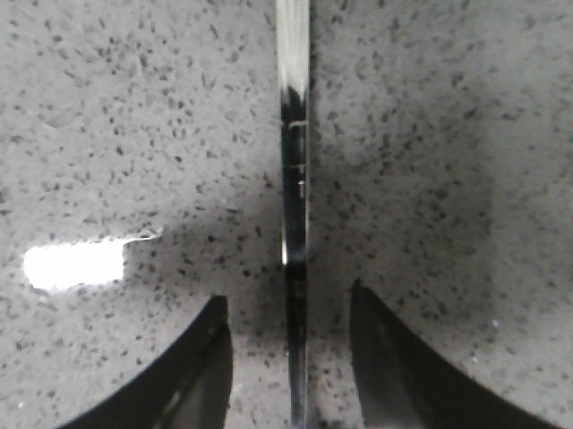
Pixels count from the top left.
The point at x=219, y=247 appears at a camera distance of 13.0cm.
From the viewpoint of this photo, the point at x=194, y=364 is 8.0cm away.
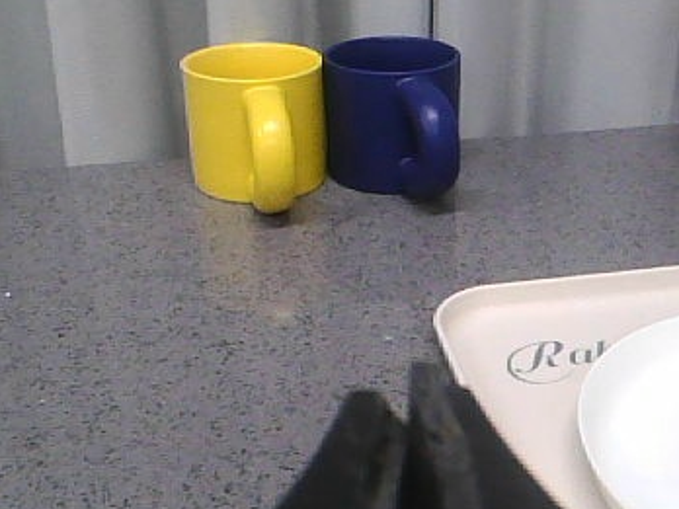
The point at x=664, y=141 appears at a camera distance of 68.3cm.
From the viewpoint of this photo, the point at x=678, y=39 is 67.8cm away.
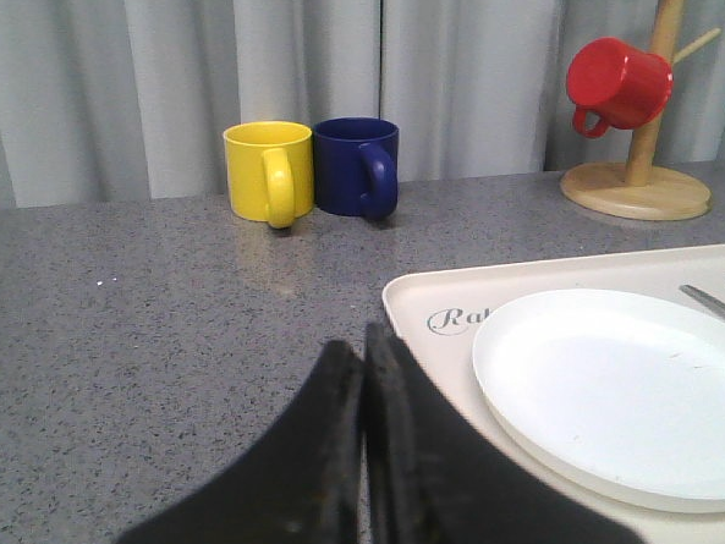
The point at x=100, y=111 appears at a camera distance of 63.8cm.
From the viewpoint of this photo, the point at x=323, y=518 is 6.3cm away.
